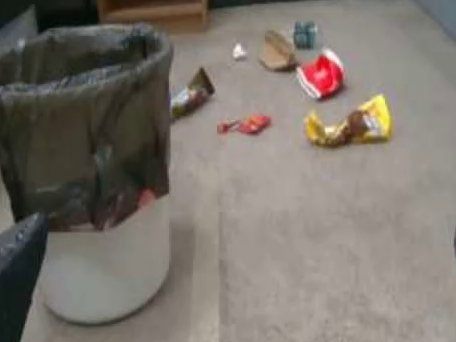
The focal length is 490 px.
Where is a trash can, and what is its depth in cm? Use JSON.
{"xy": [78, 96], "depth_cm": 52.7}
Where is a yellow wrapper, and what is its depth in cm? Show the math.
Pixel: (368, 123)
Edge pixels: (307, 136), (390, 116)
Size in pixels = √((390 − 307)² + (136 − 116)²) = 85 px
Actual size ≈ 17.4 cm
Distance = focal length × actual size ÷ size in pixels = 490 × 17.4 ÷ 85 = 100.3 cm
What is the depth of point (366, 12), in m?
1.786
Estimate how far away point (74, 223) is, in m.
0.569
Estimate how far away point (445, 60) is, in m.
1.330
